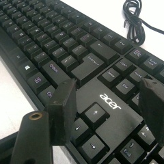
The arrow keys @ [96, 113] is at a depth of 127 mm.
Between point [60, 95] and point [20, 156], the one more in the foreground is point [20, 156].
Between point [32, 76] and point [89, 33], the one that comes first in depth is point [32, 76].
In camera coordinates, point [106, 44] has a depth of 177 mm.
